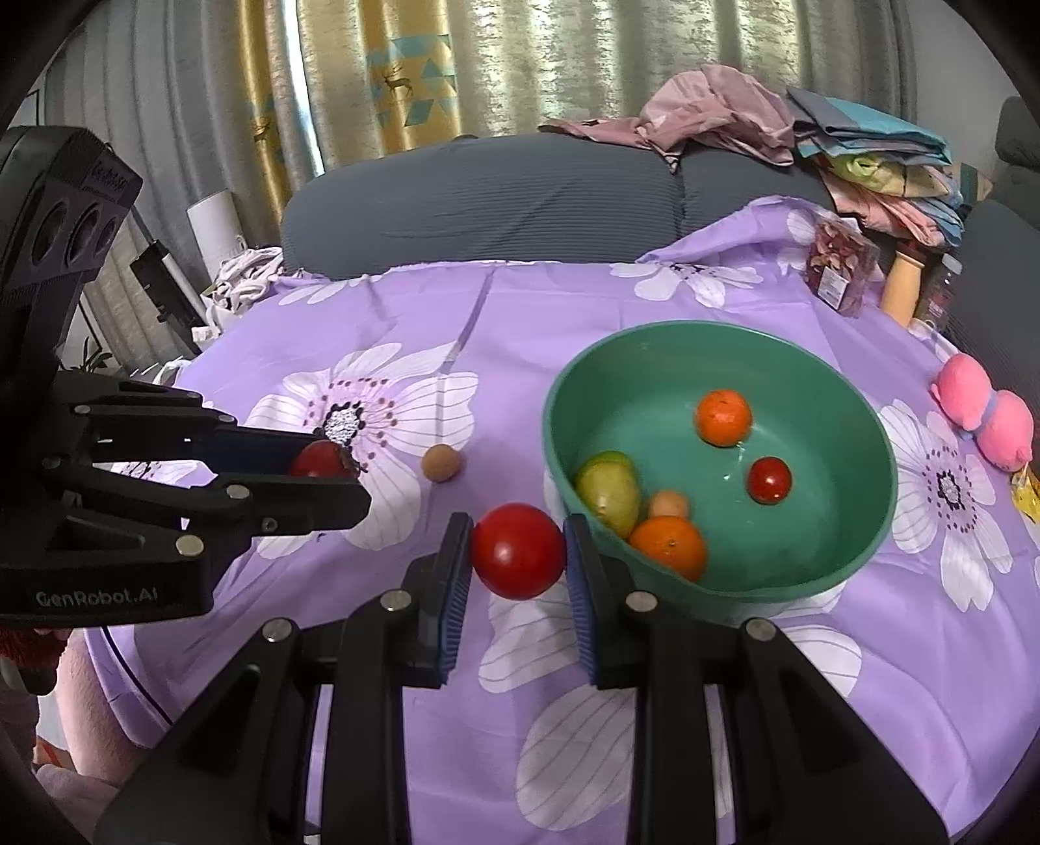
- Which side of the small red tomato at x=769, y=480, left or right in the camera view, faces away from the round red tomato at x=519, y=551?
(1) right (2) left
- 1
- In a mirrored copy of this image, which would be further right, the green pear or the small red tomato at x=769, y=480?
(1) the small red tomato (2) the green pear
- 2
